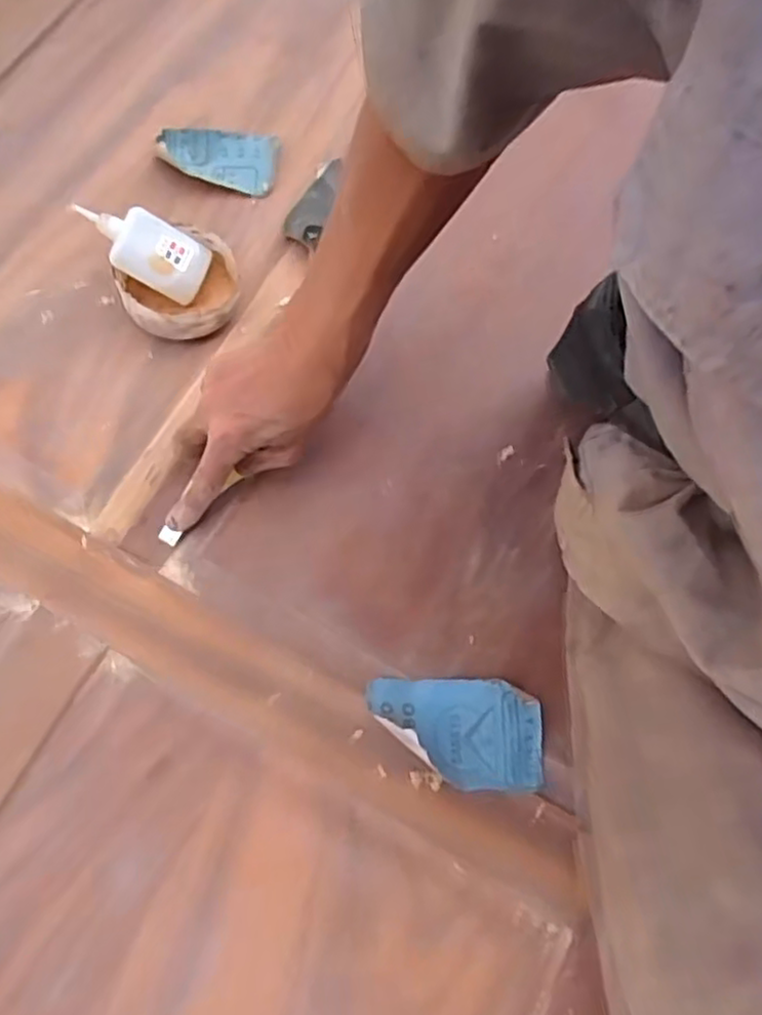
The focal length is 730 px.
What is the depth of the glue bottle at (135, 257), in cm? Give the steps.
Edge pixels: (71, 205), (203, 281)
True span ≈ 11.9 cm
Span in the image = sqrt((203 - 71)^2 + (281 - 205)^2) = 152 px
Distance = focal length * true span / span in the image = 730 * 11.9 / 152 = 57.2 cm
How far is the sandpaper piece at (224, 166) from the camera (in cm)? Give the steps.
Edge pixels: (155, 151), (277, 166)
True span ≈ 10.8 cm
Span in the image = sqrt((277 - 155)^2 + (166 - 151)^2) = 123 px
Distance = focal length * true span / span in the image = 730 * 10.8 / 123 = 64.1 cm
